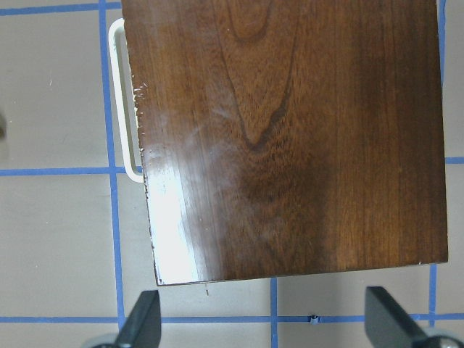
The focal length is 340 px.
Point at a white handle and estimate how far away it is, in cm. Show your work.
Pixel: (117, 29)
Edge pixels: (114, 21), (134, 181)
Apparent size = sqrt((134 - 114)**2 + (181 - 21)**2) = 161 px
True size ~ 16.2 cm
Distance = focal length * true size / apparent size = 340 * 16.2 / 161 = 34.2 cm
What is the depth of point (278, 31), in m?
0.280
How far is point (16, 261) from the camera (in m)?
0.531
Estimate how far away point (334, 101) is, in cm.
28.4
